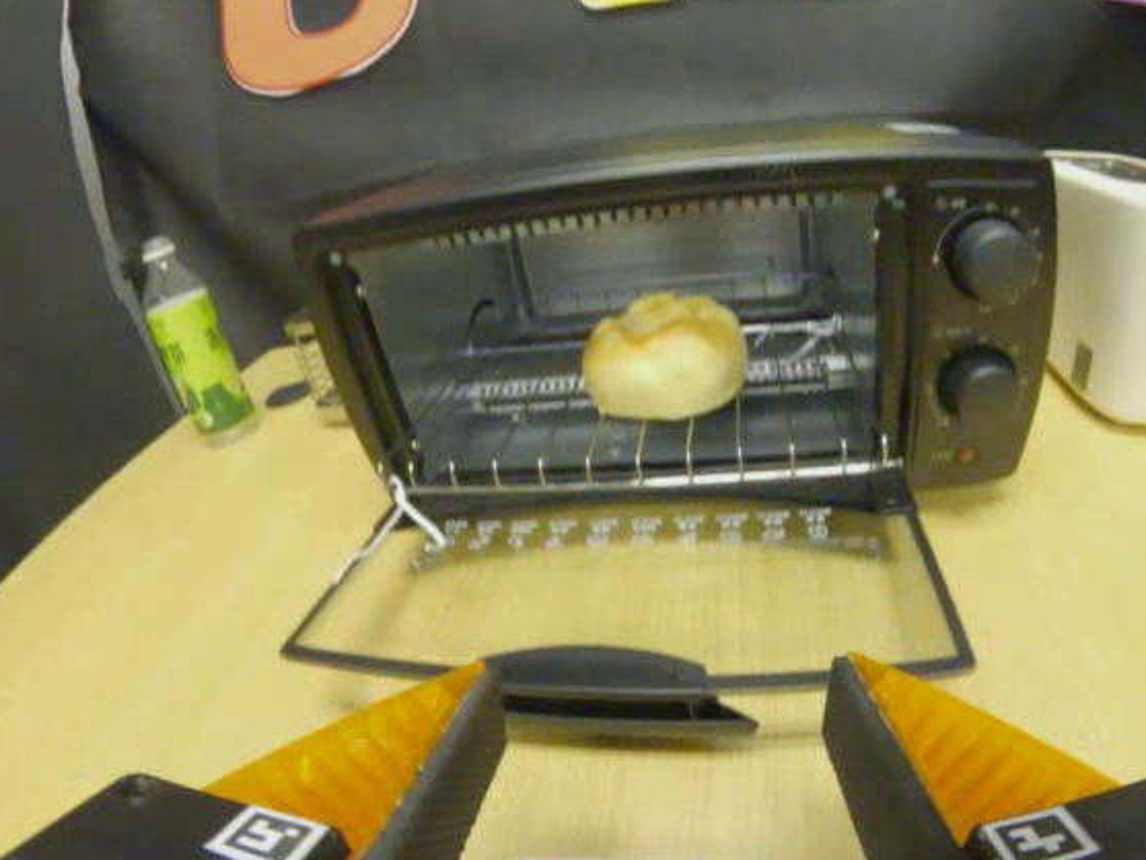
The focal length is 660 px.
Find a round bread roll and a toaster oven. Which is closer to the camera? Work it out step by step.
Round bread roll: at (663, 365), depth ~ 29.5 cm
Toaster oven: at (928, 359), depth ~ 26.7 cm
Comparison: 26.7 < 29.5
Answer: toaster oven
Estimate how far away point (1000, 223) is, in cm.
22.9
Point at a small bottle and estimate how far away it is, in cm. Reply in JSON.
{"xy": [169, 293], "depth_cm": 41.0}
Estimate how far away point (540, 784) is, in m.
0.204
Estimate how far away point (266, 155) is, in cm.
60.8
